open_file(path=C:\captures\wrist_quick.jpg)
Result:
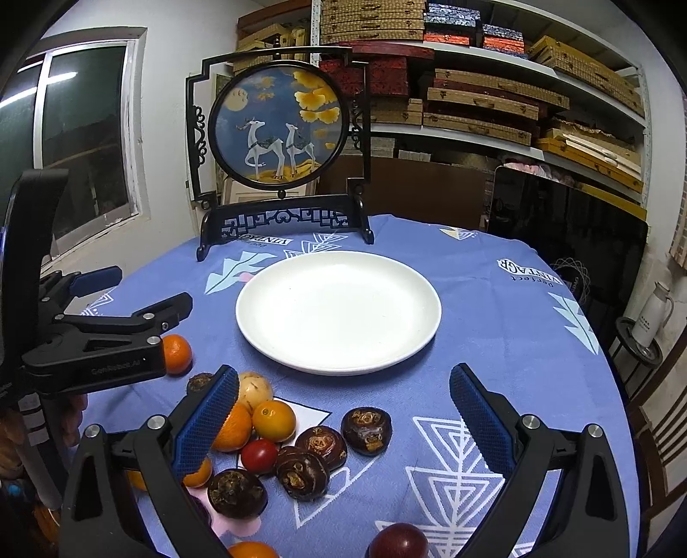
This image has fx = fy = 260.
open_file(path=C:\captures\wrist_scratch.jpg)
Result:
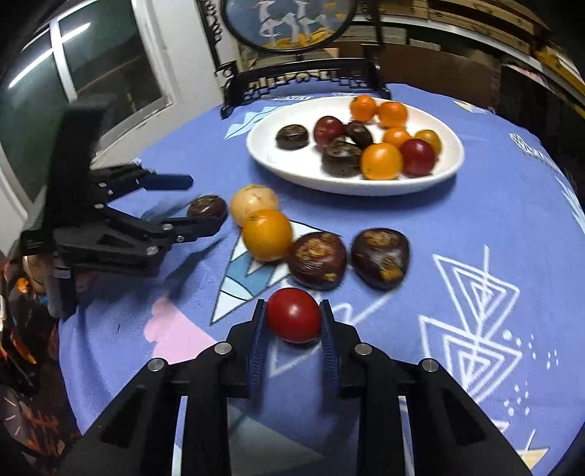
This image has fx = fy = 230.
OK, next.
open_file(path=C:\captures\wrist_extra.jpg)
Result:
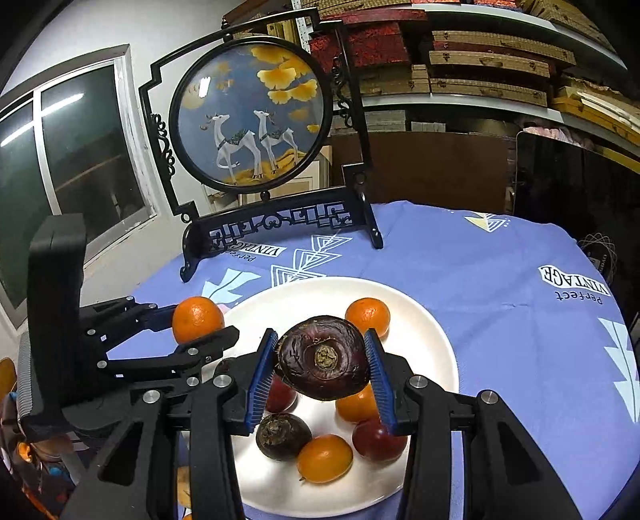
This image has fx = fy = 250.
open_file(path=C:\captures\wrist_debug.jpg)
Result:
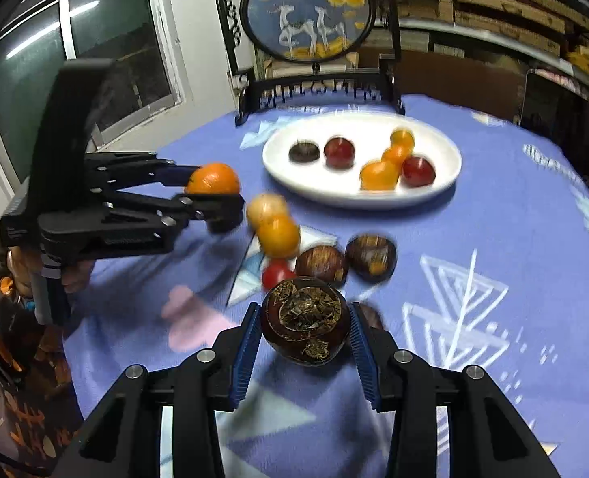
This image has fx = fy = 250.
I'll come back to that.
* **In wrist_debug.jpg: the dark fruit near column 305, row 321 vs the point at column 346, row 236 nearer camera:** the dark fruit near column 305, row 321
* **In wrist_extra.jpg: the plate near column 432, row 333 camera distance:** 207 millimeters
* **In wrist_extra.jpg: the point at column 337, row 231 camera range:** 492 millimeters
